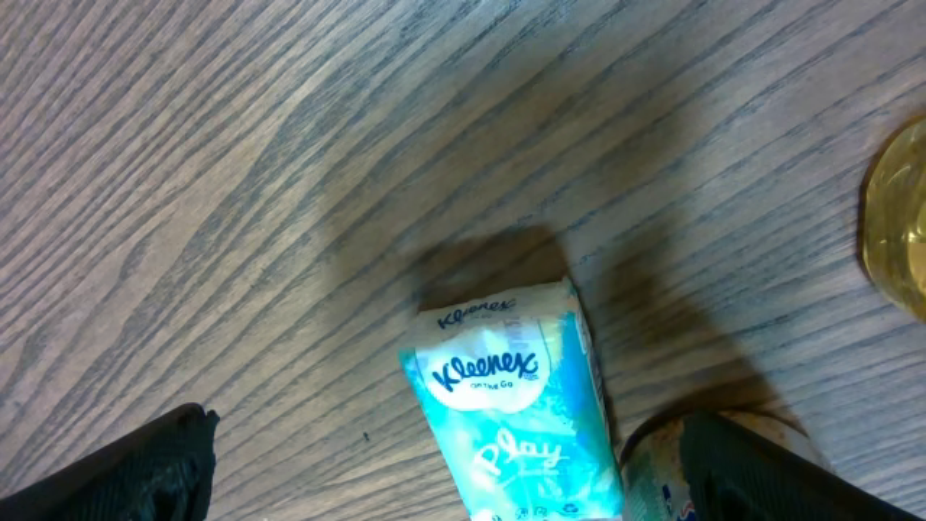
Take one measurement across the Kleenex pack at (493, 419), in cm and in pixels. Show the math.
Actual size: about 5.0 cm
Edges: (434, 434), (600, 394)
Size in the image = sqrt((600 - 434)^2 + (434 - 394)^2) = 171 px
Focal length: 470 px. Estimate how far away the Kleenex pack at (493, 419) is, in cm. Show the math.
Depth = focal length * actual size / size in the image = 470 * 5.0 / 171 = 13.7 cm
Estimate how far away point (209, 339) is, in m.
0.177
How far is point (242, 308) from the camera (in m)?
0.169
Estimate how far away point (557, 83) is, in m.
0.125
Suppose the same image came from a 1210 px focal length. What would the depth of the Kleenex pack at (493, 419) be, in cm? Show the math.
Depth = focal length * actual size / size in the image = 1210 * 5.0 / 171 = 35.4 cm
